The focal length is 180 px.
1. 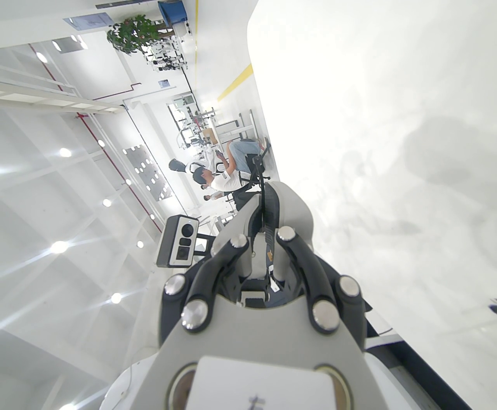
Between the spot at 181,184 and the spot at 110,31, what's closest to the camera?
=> The spot at 110,31
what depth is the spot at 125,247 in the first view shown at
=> Approximately 4.77 meters
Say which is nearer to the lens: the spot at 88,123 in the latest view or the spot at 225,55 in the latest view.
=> The spot at 225,55 in the latest view
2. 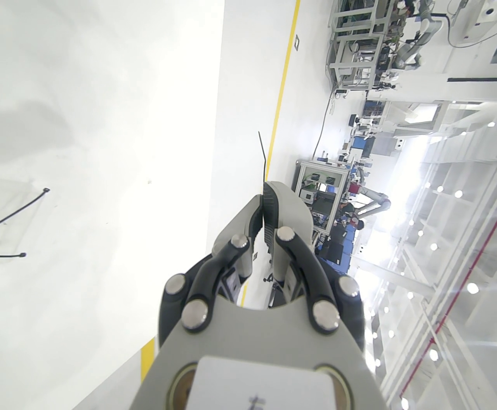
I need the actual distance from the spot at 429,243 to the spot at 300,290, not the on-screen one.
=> Approximately 7.25 meters
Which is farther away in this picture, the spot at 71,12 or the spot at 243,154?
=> The spot at 243,154
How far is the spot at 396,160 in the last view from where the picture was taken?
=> Approximately 5.62 meters
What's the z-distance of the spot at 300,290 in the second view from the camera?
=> Approximately 0.07 meters
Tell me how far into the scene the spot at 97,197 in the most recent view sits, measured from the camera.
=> Approximately 0.31 meters
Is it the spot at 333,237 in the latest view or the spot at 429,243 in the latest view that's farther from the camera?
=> The spot at 429,243 in the latest view
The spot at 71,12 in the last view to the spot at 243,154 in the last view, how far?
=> Approximately 1.58 meters
